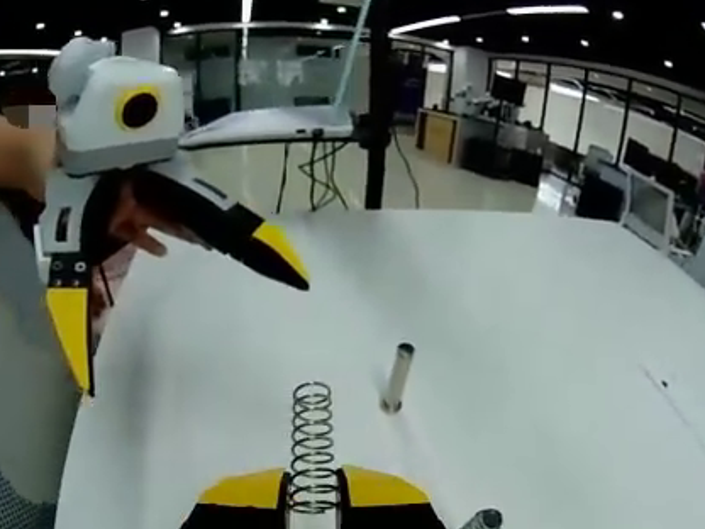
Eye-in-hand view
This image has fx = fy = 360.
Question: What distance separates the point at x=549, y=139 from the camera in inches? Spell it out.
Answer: Two hundred four inches

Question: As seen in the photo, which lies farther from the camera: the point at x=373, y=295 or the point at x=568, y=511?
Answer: The point at x=373, y=295

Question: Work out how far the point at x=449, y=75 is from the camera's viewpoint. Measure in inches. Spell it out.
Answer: Two hundred nineteen inches

